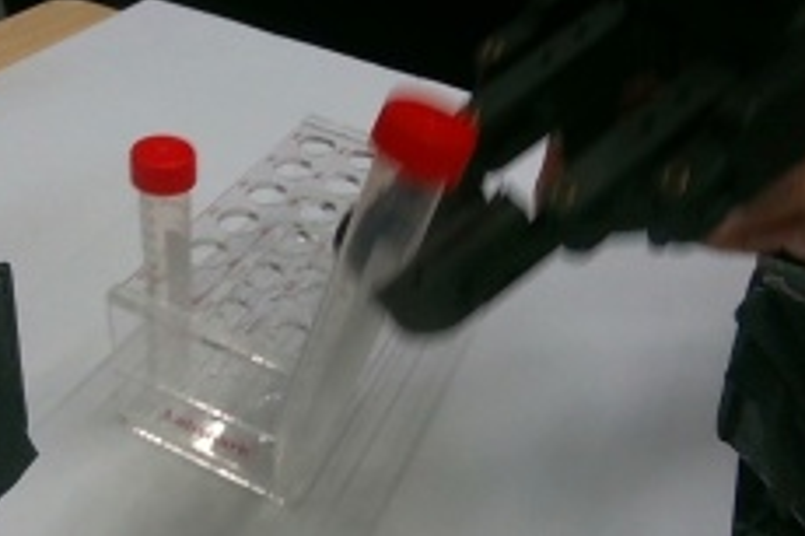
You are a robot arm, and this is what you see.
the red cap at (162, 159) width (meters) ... 0.019
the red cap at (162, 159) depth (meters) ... 0.235
